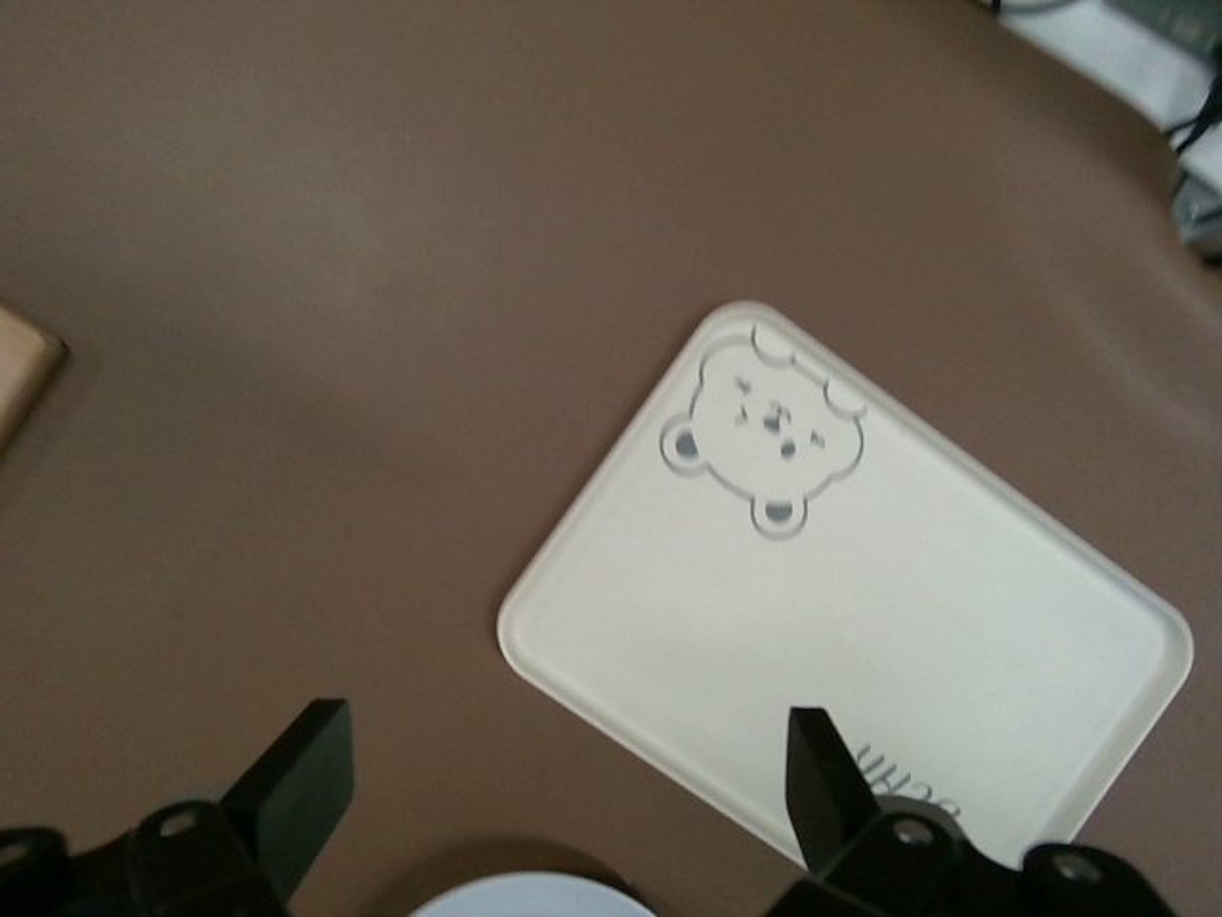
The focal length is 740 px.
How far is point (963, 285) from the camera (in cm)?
46.5
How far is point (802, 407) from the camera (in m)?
0.460
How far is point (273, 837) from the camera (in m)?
0.118
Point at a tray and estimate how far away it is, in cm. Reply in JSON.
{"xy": [778, 545], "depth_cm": 46.1}
